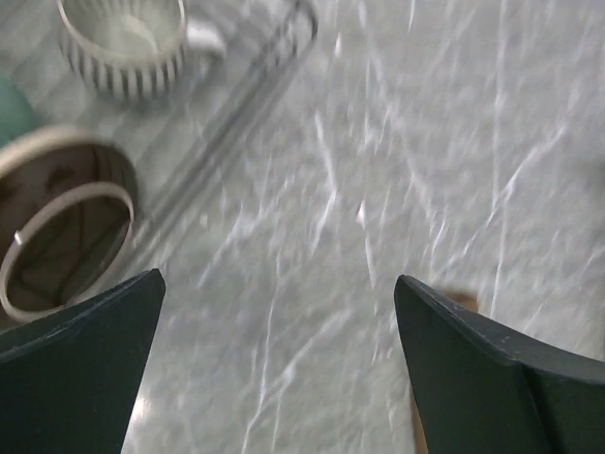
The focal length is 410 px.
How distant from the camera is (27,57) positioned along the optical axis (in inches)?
14.08

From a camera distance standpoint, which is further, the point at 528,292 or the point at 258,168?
the point at 528,292

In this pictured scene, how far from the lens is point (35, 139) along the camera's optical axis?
23.7 centimetres

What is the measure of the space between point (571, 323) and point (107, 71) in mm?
646

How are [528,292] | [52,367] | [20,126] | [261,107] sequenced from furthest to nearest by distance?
[528,292] → [261,107] → [20,126] → [52,367]

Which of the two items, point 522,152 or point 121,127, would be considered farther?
point 522,152

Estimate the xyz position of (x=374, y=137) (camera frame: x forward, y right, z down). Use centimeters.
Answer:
(48.2, 8.5, -10.6)

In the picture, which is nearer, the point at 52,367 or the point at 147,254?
the point at 52,367

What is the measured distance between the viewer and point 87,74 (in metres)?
0.311

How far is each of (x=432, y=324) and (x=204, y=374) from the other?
1.099ft

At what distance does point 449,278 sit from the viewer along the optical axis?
1.656 ft

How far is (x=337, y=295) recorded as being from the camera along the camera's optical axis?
0.449 meters

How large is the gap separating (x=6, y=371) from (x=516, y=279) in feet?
1.919

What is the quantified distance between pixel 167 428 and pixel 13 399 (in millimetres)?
355

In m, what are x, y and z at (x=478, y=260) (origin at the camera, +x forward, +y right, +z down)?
(0.523, 0.226, 0.043)

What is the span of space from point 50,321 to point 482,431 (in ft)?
0.325

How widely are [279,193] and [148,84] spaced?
16.9 centimetres

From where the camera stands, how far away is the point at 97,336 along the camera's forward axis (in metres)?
0.099

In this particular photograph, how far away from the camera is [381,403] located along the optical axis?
0.458m

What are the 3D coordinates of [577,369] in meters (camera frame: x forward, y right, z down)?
(0.066, 0.045, 0.023)

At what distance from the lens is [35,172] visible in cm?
23.4

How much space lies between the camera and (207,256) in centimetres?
40.3

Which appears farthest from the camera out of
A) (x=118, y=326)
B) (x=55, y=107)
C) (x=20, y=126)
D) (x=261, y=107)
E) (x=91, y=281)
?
(x=261, y=107)
